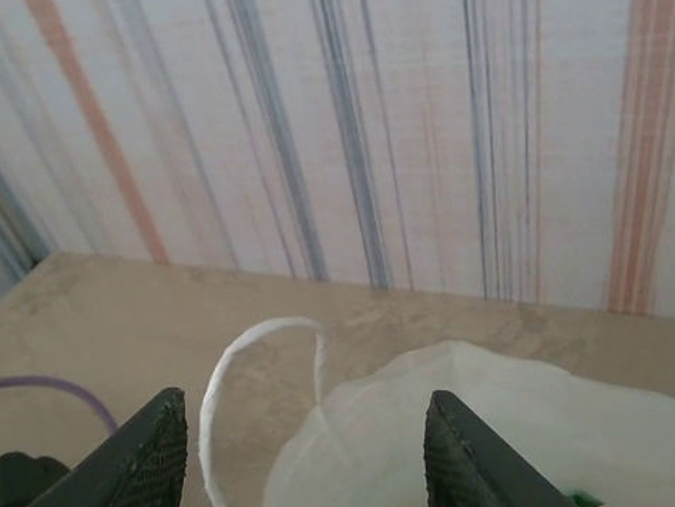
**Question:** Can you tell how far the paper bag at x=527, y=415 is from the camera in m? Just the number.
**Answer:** 0.299

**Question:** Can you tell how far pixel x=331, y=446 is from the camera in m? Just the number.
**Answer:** 0.276

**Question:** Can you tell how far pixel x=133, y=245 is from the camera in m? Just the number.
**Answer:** 0.849

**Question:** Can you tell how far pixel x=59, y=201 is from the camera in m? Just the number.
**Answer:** 0.847

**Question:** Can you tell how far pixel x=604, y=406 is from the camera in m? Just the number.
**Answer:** 0.263

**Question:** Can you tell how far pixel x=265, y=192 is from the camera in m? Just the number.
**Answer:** 0.678

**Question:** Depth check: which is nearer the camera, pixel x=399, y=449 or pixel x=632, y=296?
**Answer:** pixel x=399, y=449

